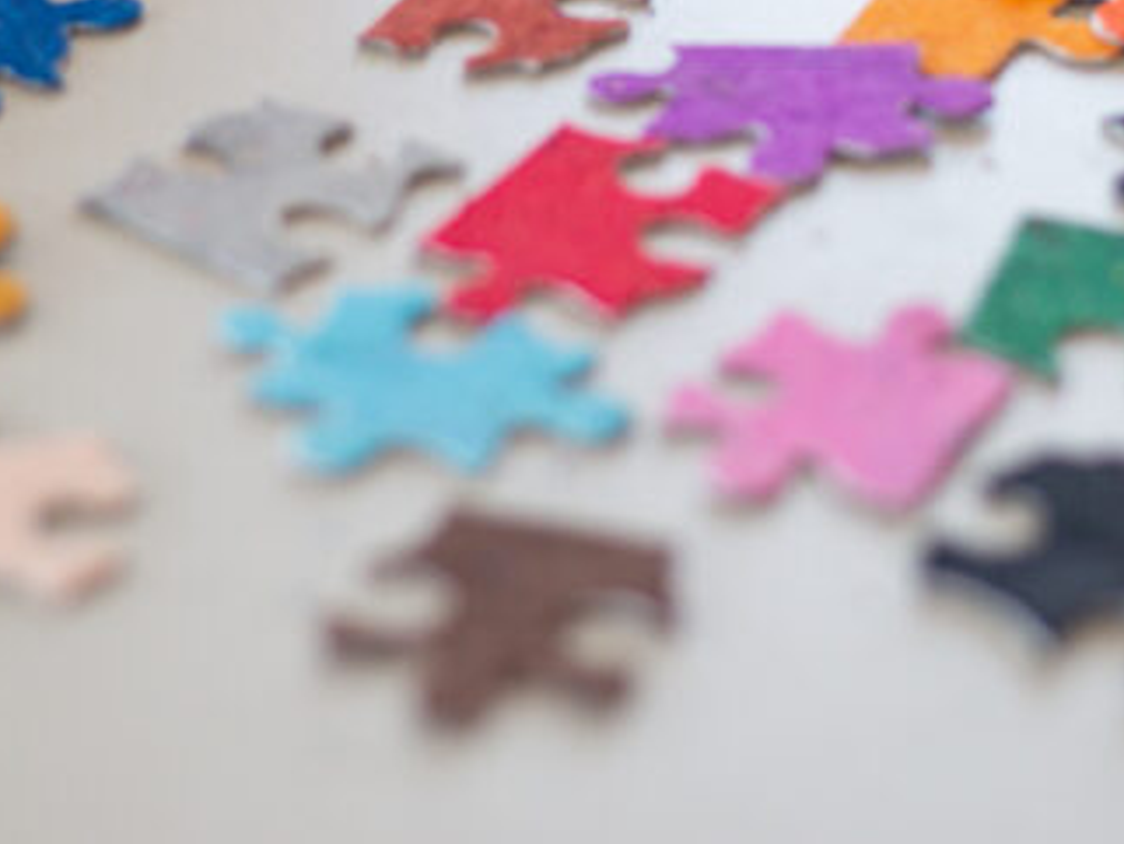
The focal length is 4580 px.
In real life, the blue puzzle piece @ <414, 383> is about 4.6 cm long.
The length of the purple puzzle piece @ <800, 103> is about 4.9 cm.
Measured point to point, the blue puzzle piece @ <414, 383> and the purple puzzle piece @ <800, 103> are 6.9 cm apart.
